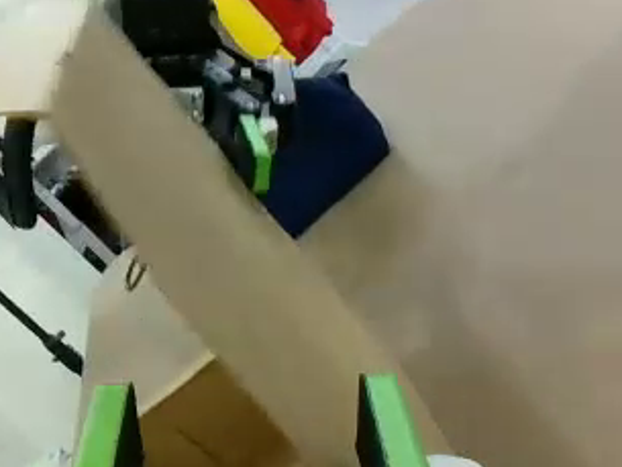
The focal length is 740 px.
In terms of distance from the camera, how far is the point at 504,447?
33.0 centimetres

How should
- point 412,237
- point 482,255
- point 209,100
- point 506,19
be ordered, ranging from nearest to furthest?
point 209,100
point 482,255
point 412,237
point 506,19

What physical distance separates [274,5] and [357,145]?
1.202m

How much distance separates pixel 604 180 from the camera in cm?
41.2

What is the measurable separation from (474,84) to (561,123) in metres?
0.129

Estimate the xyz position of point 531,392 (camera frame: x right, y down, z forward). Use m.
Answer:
(0.108, 0.077, 0.344)

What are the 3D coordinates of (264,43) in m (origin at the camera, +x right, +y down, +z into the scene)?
(-0.105, -0.440, 1.674)

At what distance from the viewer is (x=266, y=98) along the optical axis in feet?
1.310

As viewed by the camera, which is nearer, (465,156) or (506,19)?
(465,156)

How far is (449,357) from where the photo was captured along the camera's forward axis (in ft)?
1.306

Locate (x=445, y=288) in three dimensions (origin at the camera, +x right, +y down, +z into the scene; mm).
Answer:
(82, 33, 443)

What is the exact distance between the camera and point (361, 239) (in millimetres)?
545

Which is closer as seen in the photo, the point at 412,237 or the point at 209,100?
the point at 209,100

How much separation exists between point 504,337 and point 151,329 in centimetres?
37.8

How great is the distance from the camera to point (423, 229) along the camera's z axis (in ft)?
1.645

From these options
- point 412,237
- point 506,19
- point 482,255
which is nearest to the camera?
point 482,255

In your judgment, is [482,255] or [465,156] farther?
[465,156]

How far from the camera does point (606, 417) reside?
30.4 cm

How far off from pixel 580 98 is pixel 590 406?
0.247 m

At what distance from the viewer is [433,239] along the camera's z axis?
19.20 inches

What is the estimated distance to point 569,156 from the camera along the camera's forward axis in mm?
451

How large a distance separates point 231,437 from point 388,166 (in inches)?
10.79

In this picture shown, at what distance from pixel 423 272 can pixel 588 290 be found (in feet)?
0.417
